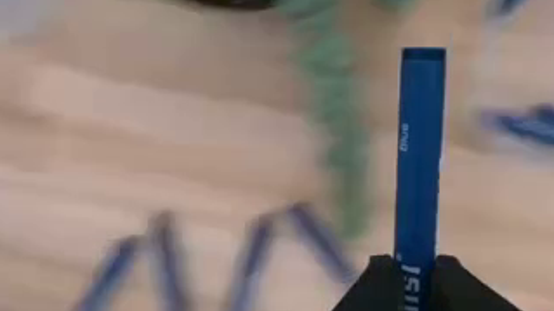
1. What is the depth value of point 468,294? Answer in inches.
approx. 3.3 inches
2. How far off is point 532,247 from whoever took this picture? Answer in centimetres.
approx. 23.5 centimetres
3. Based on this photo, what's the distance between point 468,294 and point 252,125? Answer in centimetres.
approx. 18.3 centimetres
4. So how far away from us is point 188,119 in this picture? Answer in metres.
approx. 0.264 metres
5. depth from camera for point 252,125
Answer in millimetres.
approx. 258 millimetres
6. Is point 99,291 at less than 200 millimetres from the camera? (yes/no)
no
